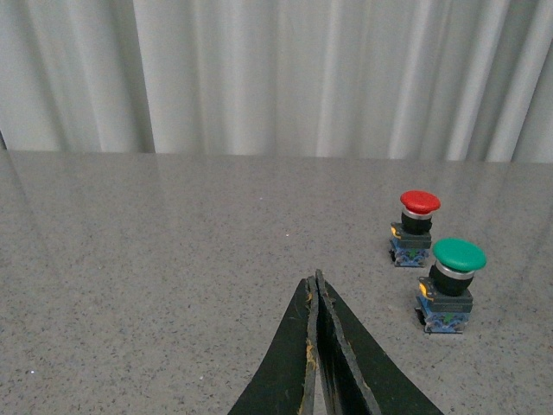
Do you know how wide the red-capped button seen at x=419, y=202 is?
3.7 cm
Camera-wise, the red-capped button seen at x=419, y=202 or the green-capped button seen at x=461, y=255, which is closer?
the green-capped button
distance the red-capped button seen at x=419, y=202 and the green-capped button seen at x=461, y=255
9.1 cm
